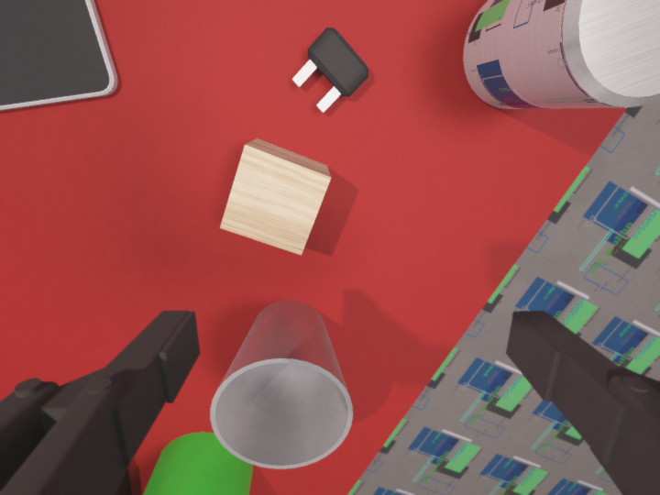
Prompt: Relative to the TCP, is the cup at <283, 395> off to the right?
A. Yes
B. No
Response: B

Prompt: How far from the tips of my gripper is the block at <275, 196>?
A. 26.9 cm
B. 12.3 cm
C. 5.6 cm
Response: B

Prompt: wrist cam: the charger above or below the jaws' center line, how far
A. down 9.9 cm
B. up 9.9 cm
Response: B

Prompt: What's the approach-axis offset to the can from the fingertips?
A. 14.6 cm
B. 6.4 cm
C. 22.0 cm
D. 9.6 cm
Response: B

Prompt: Is the separation between the surface at <181, 401> and the tool tip below 20 cm?
A. Yes
B. No
Response: B

Prompt: Q: how far are the fingertips from the surface at <633, 61>?
A. 3.6 cm
B. 16.0 cm
C. 1.7 cm
D. 7.6 cm
Response: B

Prompt: how far do my fingers have to go to hit the surface at <547, 113>, each way
A. right 15.1 cm, then down 7.3 cm, then forward 17.3 cm
B. left 15.1 cm, then up 7.3 cm, then forward 17.3 cm
C. left 15.1 cm, then down 7.3 cm, then forward 17.3 cm
D. right 15.1 cm, then up 7.3 cm, then forward 17.3 cm
Response: D

Prompt: The gripper should point straight at the can. How far must it move in each in-plane direction?
A. right 9.1 cm, then down 9.3 cm
B. right 9.1 cm, then up 9.3 cm
C. left 9.1 cm, then down 9.3 cm
D. left 9.1 cm, then up 9.3 cm
Response: B

